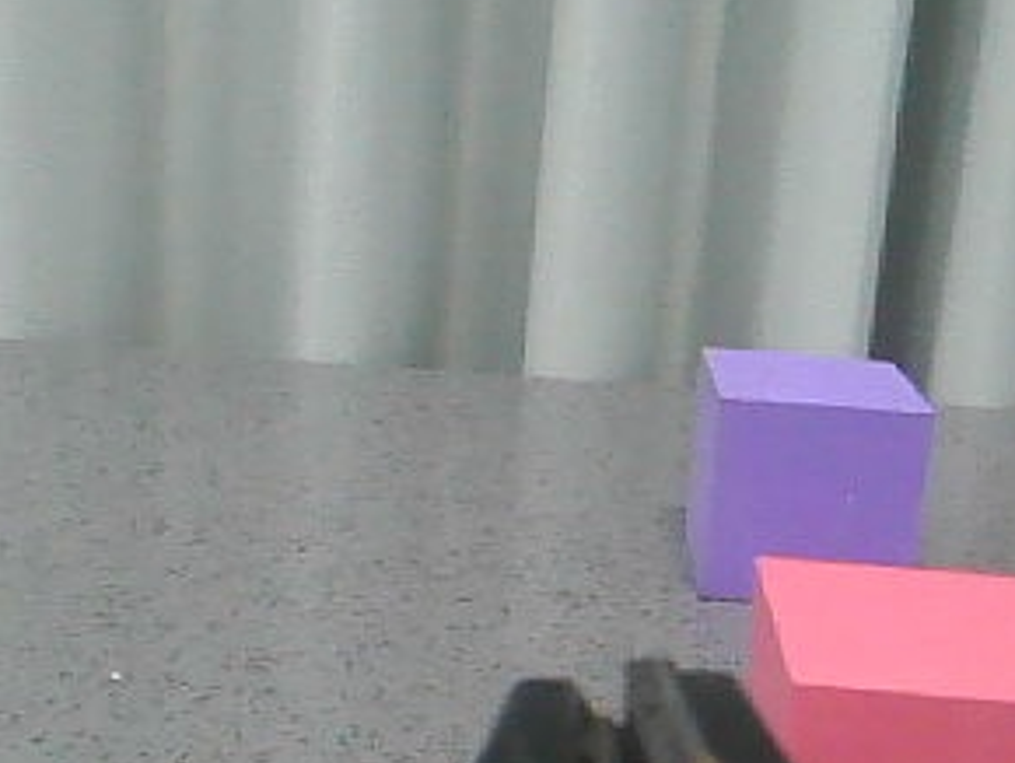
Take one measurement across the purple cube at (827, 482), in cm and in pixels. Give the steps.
True size ≈ 6.5 cm
Edges: (694, 470), (924, 491)
Size in the image = √((924 − 694)² + (491 − 470)²) = 231 px
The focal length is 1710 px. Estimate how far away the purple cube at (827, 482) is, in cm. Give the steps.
Depth = focal length × true size ÷ size in the image = 1710 × 6.5 ÷ 231 = 48.1 cm
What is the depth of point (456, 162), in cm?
73.3
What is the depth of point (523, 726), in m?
0.112
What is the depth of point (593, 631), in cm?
45.8
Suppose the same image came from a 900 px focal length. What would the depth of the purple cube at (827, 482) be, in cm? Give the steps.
Depth = focal length × true size ÷ size in the image = 900 × 6.5 ÷ 231 = 25.3 cm
